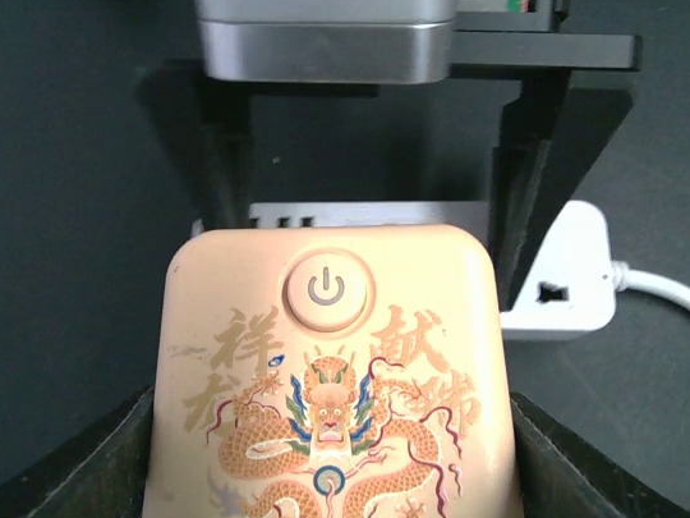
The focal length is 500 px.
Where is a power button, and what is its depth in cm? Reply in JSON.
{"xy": [325, 290], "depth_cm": 8.1}
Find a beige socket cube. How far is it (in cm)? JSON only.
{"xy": [334, 407], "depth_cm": 7.6}
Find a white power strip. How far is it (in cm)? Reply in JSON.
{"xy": [566, 301], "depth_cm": 18.0}
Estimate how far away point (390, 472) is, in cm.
7.3
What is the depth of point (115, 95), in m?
0.265
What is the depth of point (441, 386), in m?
0.077
